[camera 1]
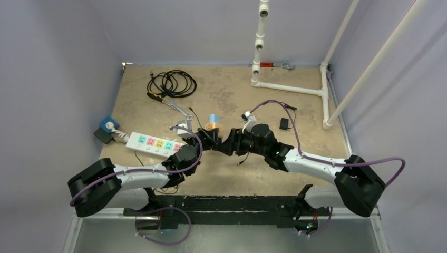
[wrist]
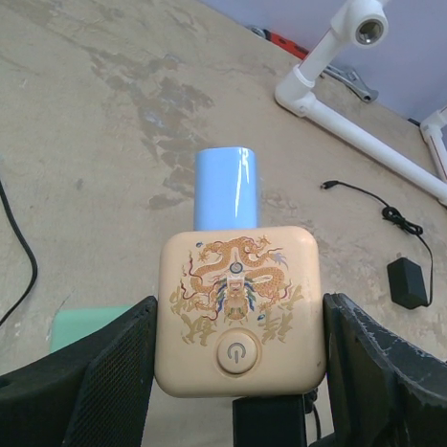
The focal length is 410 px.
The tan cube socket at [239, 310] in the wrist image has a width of five centimetres.
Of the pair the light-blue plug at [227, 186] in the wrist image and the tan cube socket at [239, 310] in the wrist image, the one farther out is the light-blue plug.
